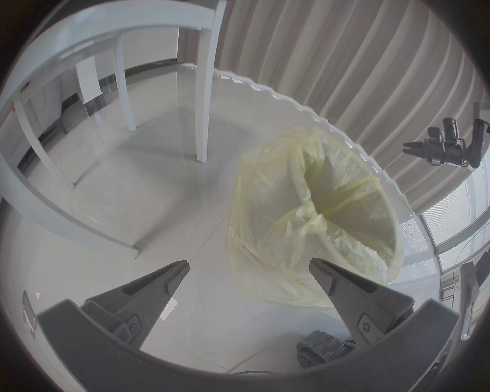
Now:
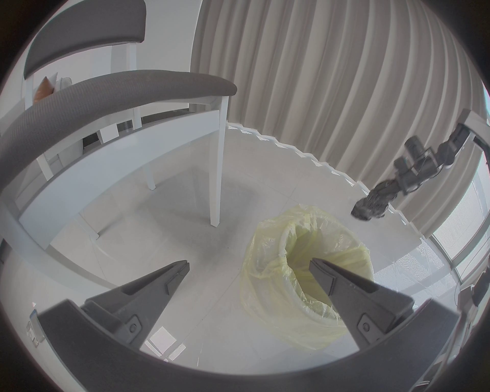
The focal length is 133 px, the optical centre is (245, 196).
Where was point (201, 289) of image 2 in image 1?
[181, 227]
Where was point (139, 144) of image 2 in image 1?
moved
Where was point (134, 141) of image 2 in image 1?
moved
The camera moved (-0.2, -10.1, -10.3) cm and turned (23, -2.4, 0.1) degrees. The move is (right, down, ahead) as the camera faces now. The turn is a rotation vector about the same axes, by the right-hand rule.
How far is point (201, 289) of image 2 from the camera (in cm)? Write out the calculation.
Same point in image 1: (181, 227)
Lens distortion: too large to triangulate
Depth ≈ 34.0 cm
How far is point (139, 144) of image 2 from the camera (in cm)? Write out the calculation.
Same point in image 1: it moved, so can't triangulate
Depth ≈ 11.0 cm
